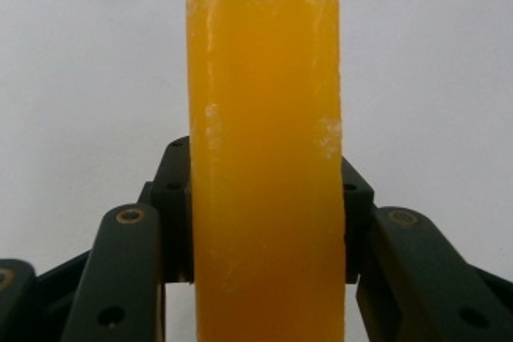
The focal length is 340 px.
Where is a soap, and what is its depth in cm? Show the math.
Position in the image: (260, 35)
Edges: (192, 175), (340, 171)
Apparent size = √((340 - 192)² + (175 - 171)²) = 148 px
True size ≈ 3.3 cm
Depth = focal length · true size / apparent size = 340 · 3.3 / 148 = 7.6 cm
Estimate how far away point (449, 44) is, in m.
0.18
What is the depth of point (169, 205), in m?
0.08
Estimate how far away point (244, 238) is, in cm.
7.4
